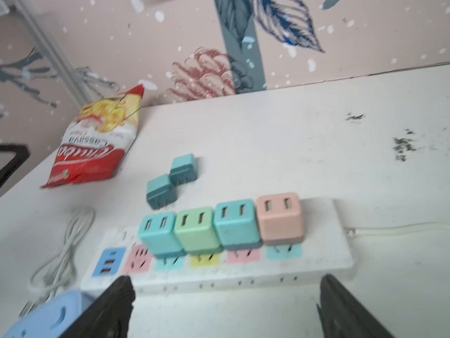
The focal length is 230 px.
Q1. Which direction word would mislead someone about where the long power strip @ column 325, row 255 is relative to the pink socket @ column 140, row 258, left or right?
A1. left

Q2. Which way should the wrist camera pan, right or left, to bring the long power strip @ column 325, row 255 to the middle of the image?
A2. right

